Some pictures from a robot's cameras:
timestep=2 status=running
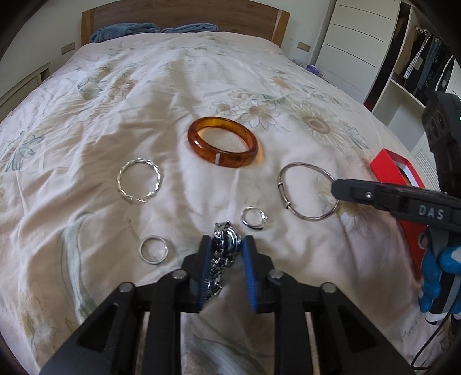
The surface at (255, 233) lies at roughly 0.13m from the camera.
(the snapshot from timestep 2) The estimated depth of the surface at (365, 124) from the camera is 0.34m.
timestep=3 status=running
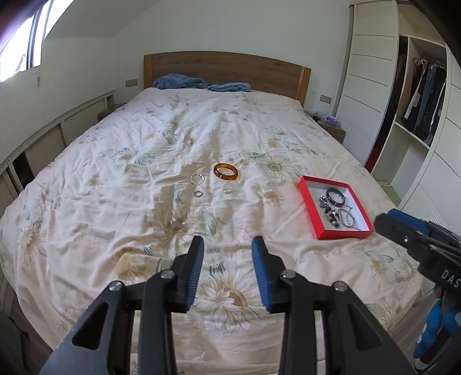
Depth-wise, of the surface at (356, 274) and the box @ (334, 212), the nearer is the surface at (356, 274).
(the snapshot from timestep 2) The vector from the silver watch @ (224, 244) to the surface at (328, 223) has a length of 0.10m.
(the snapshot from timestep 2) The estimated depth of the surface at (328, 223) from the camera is 0.14m.
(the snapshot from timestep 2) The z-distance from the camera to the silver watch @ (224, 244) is 0.12m.
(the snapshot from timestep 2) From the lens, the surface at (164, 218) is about 0.12m away.
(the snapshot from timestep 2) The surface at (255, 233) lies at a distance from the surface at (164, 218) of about 0.07m.
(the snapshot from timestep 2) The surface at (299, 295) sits 0.06m from the camera.
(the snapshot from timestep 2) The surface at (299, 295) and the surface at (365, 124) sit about 0.49m from each other.
